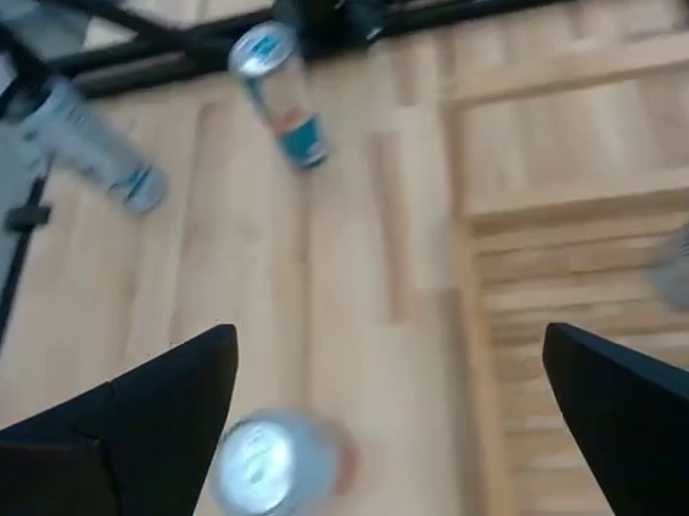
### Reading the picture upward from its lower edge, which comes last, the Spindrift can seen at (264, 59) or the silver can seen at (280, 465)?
the Spindrift can

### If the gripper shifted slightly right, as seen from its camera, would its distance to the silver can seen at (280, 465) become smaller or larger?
larger

